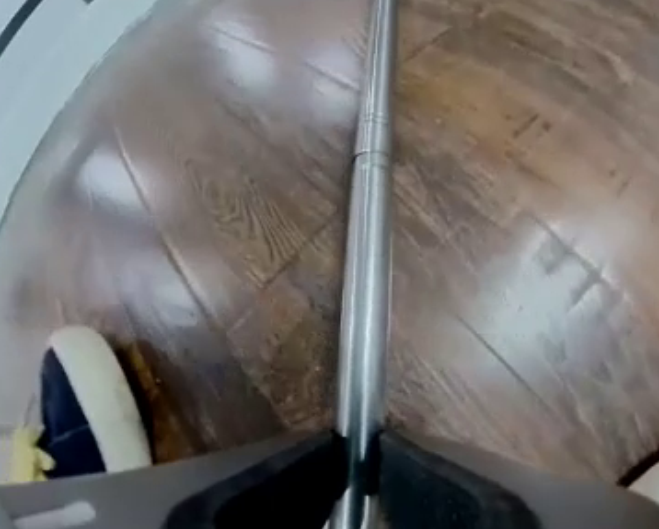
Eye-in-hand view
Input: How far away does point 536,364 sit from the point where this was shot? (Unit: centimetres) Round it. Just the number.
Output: 8
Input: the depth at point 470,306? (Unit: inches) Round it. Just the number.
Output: 4
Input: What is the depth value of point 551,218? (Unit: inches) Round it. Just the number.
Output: 4
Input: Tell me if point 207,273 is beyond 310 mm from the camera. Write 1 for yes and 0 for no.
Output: 0
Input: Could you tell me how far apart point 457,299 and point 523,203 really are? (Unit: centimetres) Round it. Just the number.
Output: 5
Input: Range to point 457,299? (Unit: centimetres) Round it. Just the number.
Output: 9
